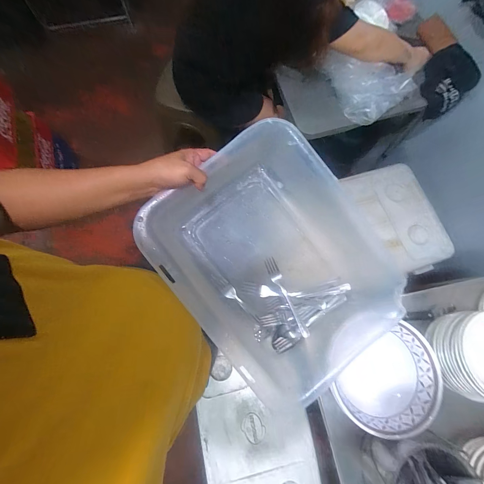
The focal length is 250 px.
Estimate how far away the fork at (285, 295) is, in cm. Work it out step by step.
Endpoints: (267, 259), (305, 338)
Physical size ≈ 18.3 cm
Size in the image = sqrt((305 - 267)^2 + (338 - 259)^2) = 88 px
Depth = focal length * physical size / size in the image = 250 * 18.3 / 88 = 52.0 cm
